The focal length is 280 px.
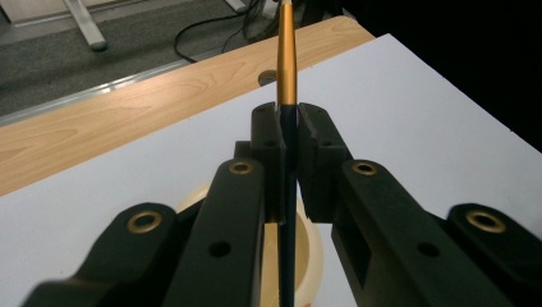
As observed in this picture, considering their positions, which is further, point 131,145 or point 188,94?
point 188,94

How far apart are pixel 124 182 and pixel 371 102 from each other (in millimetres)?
325

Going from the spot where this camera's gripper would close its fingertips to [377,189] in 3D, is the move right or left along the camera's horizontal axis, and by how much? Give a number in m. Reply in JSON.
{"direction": "right", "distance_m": 0.022}

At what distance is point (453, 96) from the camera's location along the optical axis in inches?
16.80

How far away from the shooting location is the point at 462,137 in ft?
1.26

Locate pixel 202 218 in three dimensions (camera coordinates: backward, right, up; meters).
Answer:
(-0.061, -0.015, -0.014)

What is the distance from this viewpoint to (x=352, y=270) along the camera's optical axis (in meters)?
0.08

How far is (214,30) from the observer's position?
1.49 m

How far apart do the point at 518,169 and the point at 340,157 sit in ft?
1.39

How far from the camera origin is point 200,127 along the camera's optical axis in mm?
322

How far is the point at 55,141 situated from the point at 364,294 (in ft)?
1.17

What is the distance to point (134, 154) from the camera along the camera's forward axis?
29.1 cm

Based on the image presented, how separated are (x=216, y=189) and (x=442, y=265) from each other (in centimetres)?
5.1

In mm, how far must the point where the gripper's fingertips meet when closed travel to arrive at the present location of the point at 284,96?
19

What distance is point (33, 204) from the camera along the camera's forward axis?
0.25 m

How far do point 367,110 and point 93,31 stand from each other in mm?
1402

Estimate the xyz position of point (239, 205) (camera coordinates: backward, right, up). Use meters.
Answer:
(-0.066, -0.007, -0.012)

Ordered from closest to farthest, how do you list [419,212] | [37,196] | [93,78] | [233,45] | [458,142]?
[419,212] → [37,196] → [458,142] → [93,78] → [233,45]

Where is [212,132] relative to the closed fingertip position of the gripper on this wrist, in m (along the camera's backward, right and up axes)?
(-0.214, -0.072, 0.020)

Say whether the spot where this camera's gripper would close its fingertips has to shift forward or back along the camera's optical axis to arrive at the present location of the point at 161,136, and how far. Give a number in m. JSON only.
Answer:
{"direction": "forward", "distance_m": 0.200}

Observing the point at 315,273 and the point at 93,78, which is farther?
the point at 93,78

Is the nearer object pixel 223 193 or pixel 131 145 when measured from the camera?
pixel 223 193

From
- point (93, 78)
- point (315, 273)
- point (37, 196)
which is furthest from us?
point (93, 78)

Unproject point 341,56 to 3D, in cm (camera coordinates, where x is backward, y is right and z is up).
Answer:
(-43.5, 11.1, 15.2)

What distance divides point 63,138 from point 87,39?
47.95 inches

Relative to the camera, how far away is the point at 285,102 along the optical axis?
0.11m

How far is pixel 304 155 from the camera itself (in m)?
0.10
